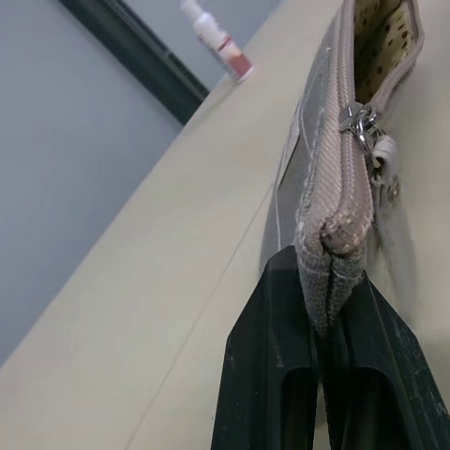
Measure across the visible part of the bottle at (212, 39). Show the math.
True span: about 3.6 cm
Opposite edges: (206, 45), (224, 30)
Span in pixels = sqrt((224 - 206)^2 + (45 - 30)^2) = 23 px
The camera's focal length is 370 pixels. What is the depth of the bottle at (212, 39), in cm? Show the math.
Depth = focal length * true span / span in pixels = 370 * 3.6 / 23 = 57.9 cm
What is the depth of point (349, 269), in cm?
6.4
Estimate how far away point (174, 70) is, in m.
0.926
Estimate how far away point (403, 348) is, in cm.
6.4
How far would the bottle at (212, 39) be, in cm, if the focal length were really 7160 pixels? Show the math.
Depth = focal length * true span / span in pixels = 7160 * 3.6 / 23 = 1120.7 cm
